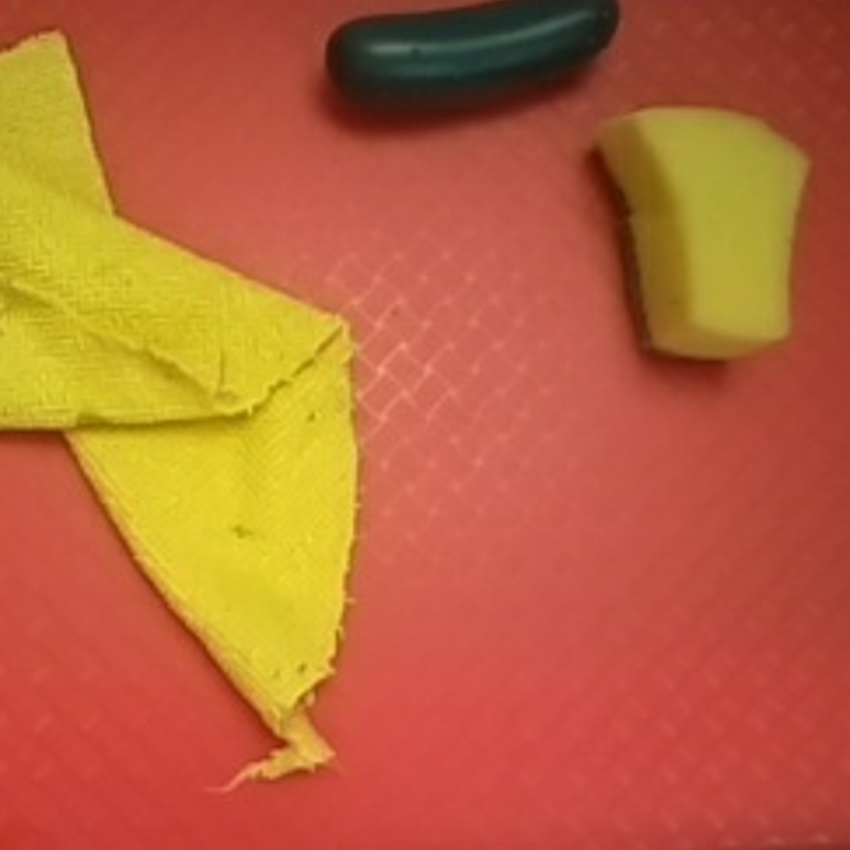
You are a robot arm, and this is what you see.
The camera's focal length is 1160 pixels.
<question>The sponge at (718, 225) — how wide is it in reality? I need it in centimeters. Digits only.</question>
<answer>3.7</answer>
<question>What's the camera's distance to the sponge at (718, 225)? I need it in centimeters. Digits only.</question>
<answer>25.7</answer>
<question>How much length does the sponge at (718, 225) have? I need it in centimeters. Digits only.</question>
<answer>5.8</answer>
